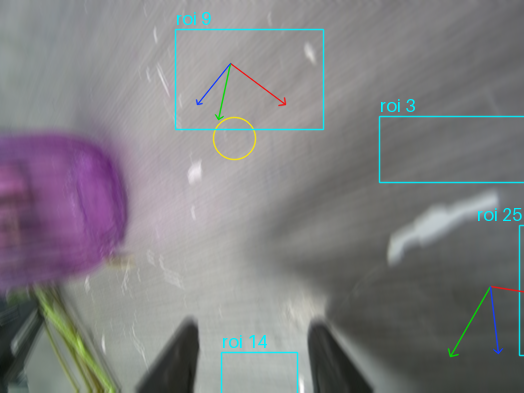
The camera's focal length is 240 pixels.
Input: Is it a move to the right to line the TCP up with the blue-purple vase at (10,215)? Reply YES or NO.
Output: NO
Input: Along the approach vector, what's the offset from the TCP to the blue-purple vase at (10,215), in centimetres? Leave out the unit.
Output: 6.7
